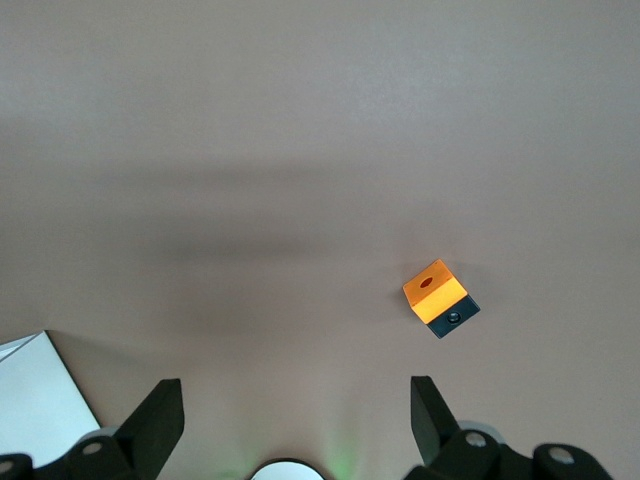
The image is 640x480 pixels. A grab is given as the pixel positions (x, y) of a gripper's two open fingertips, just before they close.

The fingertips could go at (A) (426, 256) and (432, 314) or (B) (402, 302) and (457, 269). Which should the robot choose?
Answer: B

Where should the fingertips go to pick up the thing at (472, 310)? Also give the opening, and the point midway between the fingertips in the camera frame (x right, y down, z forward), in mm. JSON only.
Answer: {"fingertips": [[415, 318], [466, 281]], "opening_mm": 90, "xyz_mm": [170, 84, 556]}

